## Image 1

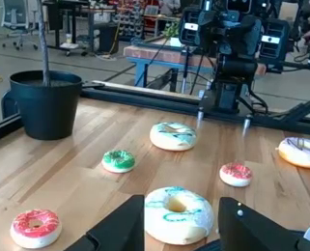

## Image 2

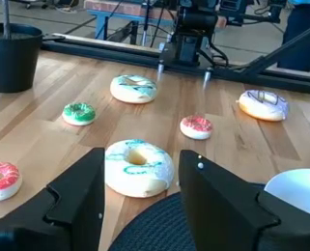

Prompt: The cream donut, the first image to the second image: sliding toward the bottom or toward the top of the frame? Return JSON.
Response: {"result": "toward the top"}

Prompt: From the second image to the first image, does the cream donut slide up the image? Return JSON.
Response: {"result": "no"}

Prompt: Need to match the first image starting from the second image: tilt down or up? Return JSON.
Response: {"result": "up"}

